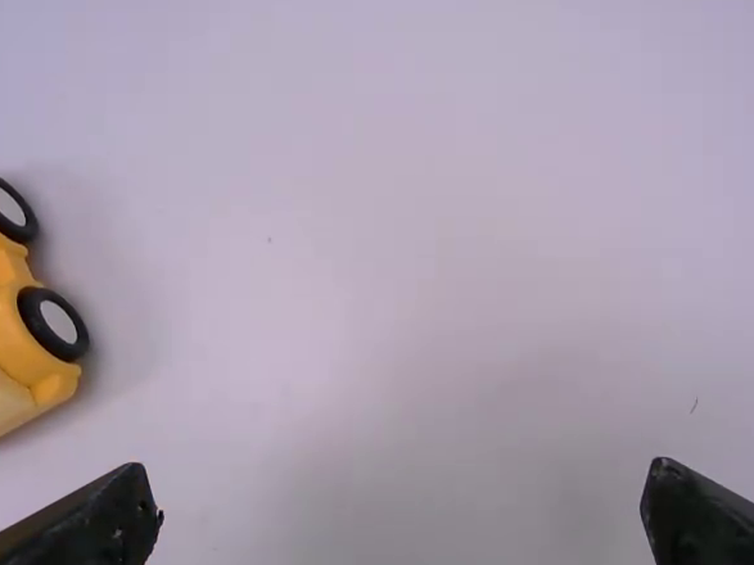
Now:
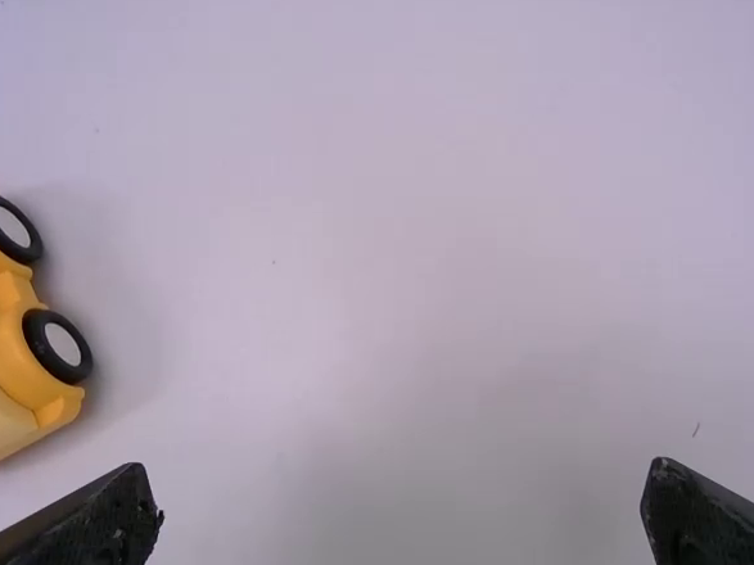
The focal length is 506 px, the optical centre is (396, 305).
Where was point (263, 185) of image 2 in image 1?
[259, 164]
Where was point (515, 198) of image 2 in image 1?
[512, 178]
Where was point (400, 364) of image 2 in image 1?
[395, 343]
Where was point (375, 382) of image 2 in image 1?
[371, 361]
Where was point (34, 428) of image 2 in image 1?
[30, 405]
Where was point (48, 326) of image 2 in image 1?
[43, 304]
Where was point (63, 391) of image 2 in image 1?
[60, 368]
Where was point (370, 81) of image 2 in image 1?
[367, 60]
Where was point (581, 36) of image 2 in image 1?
[579, 15]
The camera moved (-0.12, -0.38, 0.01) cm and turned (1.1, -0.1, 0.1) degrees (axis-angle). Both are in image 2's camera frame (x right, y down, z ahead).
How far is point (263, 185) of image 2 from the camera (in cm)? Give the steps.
Match in image 1: (259, 164)
Lens distortion: small
With the camera's turn undone = (259, 164) rotated by (-1.1, 0.1, -0.1) degrees = (260, 175)
Shift in y = 175 − 185 = -10 px
Pixels from centre = 175 − 305 = -130 px
Depth = (focal length × move down − pixels from centre × move ahead) ÷ shift = (506 × (-0.38) − (-130) × 0.01) ÷ (-10) = (-192.28 − (-1.3)) ÷ (-10) = -190.98 ÷ (-10) = 19.1 cm
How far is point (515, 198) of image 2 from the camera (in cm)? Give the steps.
Match in image 1: (512, 178)
Lens distortion: small
With the camera's turn undone = (512, 178) rotated by (-1.1, 0.1, -0.1) degrees = (512, 188)
Shift in y = 188 − 198 = -10 px
Pixels from centre = 188 − 305 = -117 px
Depth = (focal length × move down − pixels from centre × move ahead) ÷ shift = (506 × (-0.38) − (-117) × 0.01) ÷ (-10) = (-192.28 − (-1.17)) ÷ (-10) = -191.11 ÷ (-10) = 19.1 cm
